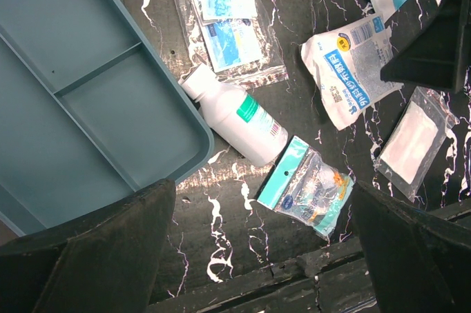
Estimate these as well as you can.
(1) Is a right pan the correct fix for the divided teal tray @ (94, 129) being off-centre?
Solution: no
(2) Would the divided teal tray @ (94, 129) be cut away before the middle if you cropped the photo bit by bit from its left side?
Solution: yes
